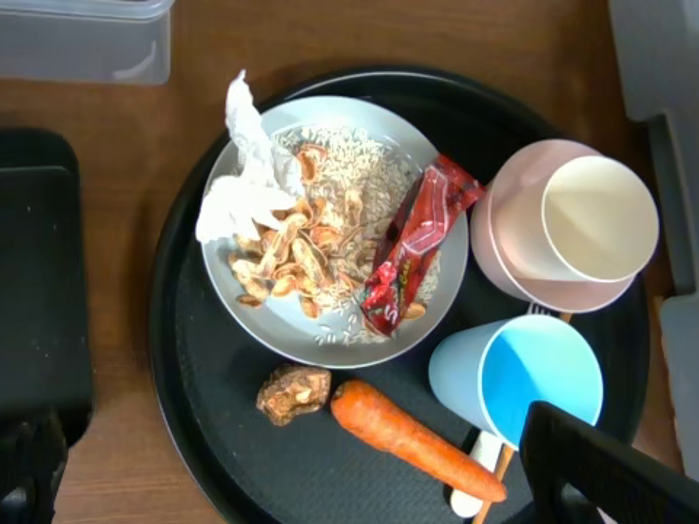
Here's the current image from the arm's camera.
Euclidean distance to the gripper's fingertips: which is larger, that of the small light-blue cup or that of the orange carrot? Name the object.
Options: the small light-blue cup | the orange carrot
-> the small light-blue cup
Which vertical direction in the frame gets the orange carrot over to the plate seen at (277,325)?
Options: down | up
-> up
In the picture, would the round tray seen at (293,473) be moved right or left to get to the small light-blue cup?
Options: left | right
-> right
